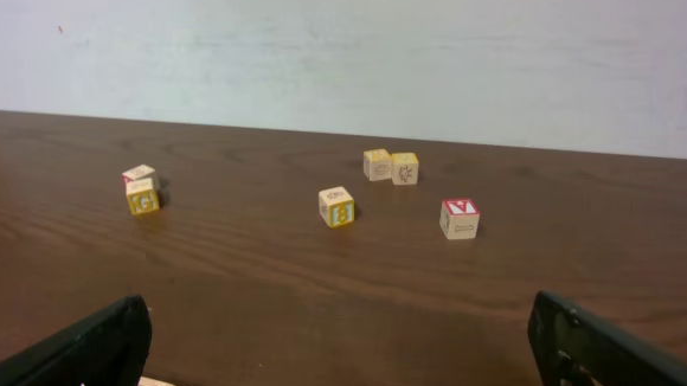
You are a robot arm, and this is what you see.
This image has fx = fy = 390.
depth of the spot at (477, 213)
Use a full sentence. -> The spot at (477, 213) lies at roughly 376 mm from the camera.
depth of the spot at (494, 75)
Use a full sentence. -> The spot at (494, 75) lies at roughly 531 mm from the camera.
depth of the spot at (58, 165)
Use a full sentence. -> The spot at (58, 165) lies at roughly 561 mm from the camera.
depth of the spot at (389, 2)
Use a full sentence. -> The spot at (389, 2) lies at roughly 517 mm from the camera.
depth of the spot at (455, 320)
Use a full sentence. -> The spot at (455, 320) lies at roughly 306 mm from the camera.
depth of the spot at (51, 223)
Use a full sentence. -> The spot at (51, 223) lies at roughly 432 mm from the camera.
